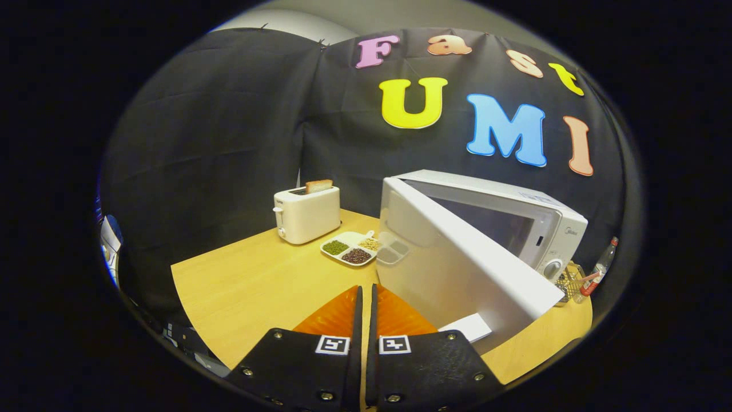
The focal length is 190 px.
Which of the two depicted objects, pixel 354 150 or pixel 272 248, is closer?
pixel 272 248

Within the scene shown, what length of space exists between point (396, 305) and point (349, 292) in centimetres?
3.8

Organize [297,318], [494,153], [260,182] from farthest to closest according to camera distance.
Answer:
1. [260,182]
2. [494,153]
3. [297,318]

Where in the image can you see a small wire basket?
(569, 281)

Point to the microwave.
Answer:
(549, 229)

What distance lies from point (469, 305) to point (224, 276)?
503mm

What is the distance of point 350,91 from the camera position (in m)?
0.749

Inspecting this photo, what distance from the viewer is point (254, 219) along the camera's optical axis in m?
0.803

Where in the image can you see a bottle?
[601, 265]

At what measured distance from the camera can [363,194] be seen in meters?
0.868

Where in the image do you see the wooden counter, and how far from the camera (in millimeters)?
(251, 286), 323 millimeters

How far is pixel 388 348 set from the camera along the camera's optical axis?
0.061 m

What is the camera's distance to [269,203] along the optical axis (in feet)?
2.824

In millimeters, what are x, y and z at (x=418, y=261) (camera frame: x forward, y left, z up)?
(193, -51, -59)

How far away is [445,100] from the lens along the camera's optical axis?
0.586 m

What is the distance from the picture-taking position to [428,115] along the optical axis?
64.4cm

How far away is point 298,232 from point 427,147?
23.42 inches

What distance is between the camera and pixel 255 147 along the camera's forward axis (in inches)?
27.70

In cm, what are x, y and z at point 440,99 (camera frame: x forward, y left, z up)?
(59.5, -28.2, 53.5)

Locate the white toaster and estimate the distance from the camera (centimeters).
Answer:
(307, 214), 51.9 centimeters

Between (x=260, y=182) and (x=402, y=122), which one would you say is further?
(x=260, y=182)

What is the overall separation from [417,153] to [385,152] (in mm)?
142
